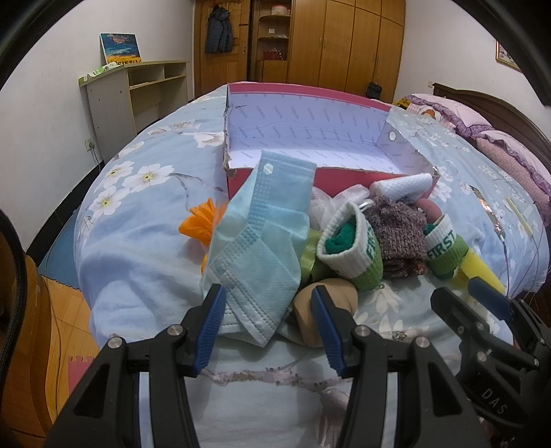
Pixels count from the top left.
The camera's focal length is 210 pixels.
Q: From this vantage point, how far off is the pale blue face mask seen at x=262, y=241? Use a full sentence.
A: In this image, the depth of the pale blue face mask seen at x=262, y=241 is roughly 4.8 in.
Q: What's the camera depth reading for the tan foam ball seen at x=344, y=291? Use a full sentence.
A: From the viewpoint of this photo, the tan foam ball seen at x=344, y=291 is 5.0 in away.
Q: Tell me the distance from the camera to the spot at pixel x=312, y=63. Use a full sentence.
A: Measured from the camera, the spot at pixel x=312, y=63 is 80.2 in away.
